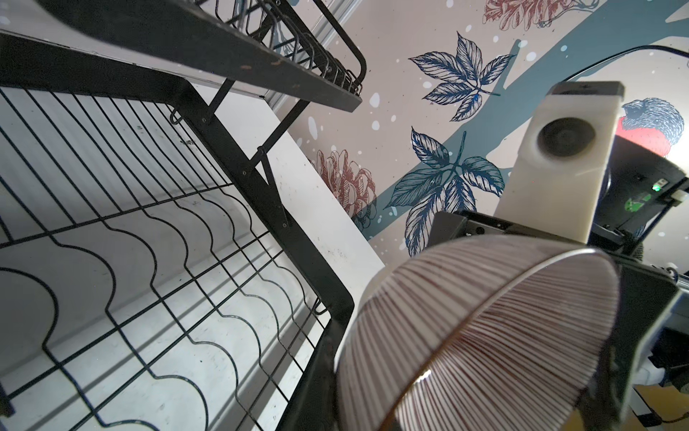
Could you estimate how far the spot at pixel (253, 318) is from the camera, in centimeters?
Close to 28.9 centimeters.

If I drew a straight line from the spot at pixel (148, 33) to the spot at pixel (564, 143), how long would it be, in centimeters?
Roughly 17.9 centimeters.

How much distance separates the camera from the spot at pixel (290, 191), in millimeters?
533 millimeters from the camera.

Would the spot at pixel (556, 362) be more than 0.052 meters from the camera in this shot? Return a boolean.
True

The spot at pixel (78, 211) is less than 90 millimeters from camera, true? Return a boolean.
False

